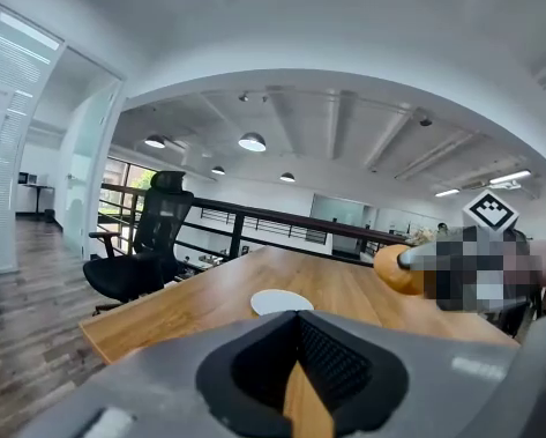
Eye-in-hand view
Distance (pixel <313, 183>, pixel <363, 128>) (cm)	270
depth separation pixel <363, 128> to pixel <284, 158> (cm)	258
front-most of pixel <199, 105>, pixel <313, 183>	pixel <199, 105>
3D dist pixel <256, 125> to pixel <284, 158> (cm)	205
